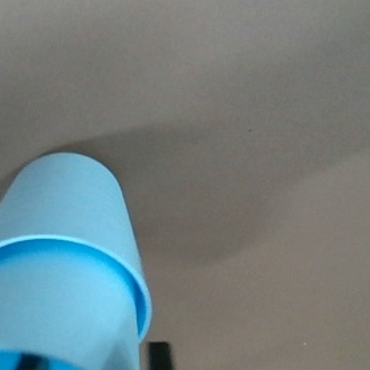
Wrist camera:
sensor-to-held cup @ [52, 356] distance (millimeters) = 133
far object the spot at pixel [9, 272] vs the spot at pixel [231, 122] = spot at pixel [231, 122]
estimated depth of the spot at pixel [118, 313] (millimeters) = 167
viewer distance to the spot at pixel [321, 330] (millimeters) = 330
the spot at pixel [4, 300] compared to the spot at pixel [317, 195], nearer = spot at pixel [4, 300]
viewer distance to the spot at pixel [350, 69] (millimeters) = 253
